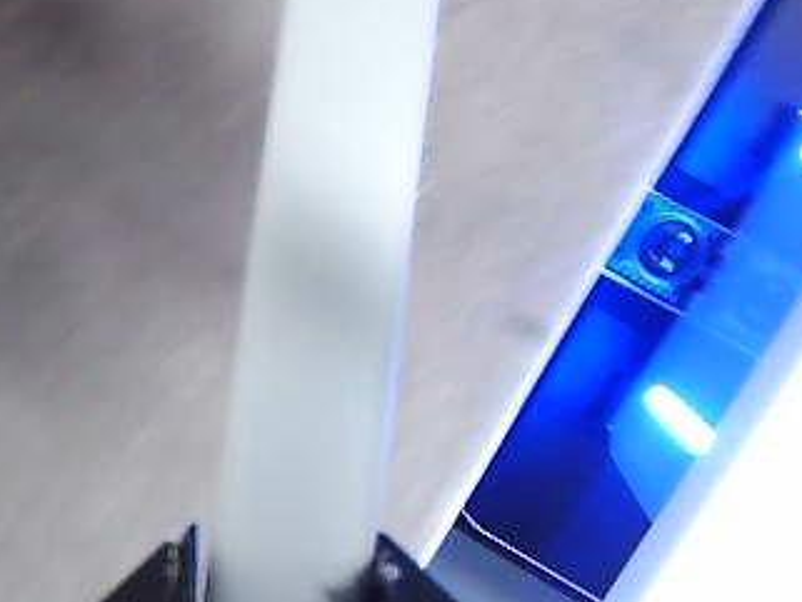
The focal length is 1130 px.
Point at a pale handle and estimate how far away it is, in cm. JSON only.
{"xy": [336, 243], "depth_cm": 11.9}
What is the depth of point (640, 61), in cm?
25.1
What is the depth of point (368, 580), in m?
0.118
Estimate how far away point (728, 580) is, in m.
0.267
